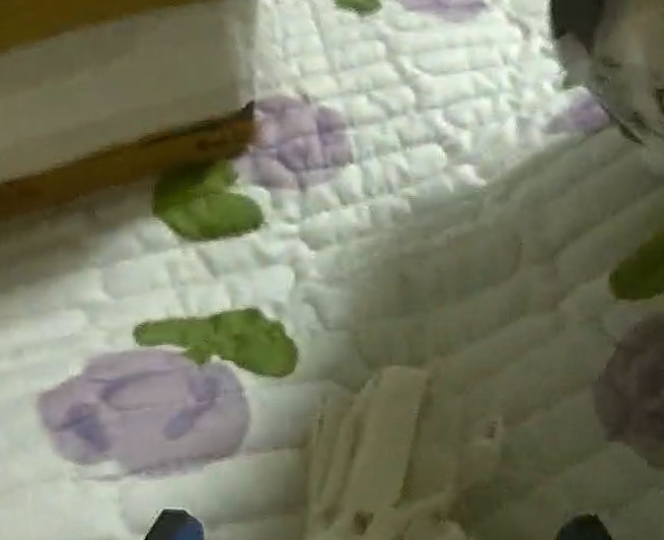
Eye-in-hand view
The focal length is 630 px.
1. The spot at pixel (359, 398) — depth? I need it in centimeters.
13.1 cm
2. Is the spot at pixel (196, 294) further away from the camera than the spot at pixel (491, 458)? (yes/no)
yes
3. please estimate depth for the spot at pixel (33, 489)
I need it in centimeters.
11.6 cm
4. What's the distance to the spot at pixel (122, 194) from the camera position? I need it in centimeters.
19.9 cm
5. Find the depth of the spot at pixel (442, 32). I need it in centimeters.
24.5 cm
